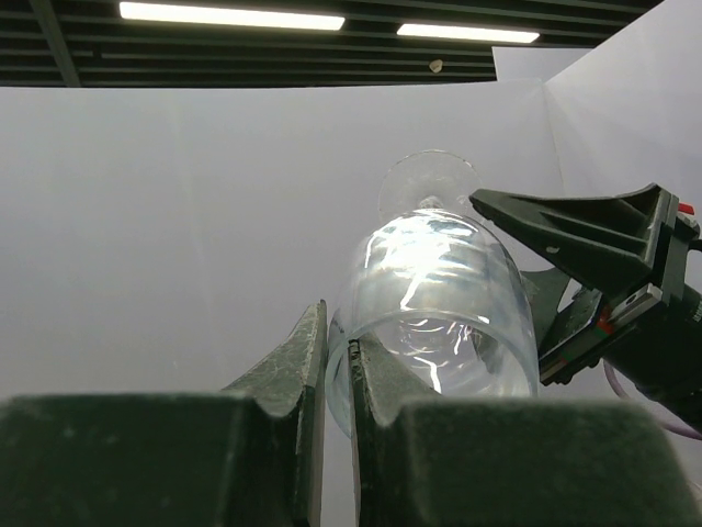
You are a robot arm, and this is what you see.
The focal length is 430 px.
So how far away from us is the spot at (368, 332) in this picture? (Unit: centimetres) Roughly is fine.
12 cm
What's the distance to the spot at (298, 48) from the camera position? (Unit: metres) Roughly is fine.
2.72 m
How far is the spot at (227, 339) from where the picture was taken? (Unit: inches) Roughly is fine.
27 in
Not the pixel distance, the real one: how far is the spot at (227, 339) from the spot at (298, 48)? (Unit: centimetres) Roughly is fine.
252 cm
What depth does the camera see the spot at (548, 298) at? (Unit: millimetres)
250 mm
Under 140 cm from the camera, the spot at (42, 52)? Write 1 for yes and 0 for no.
0
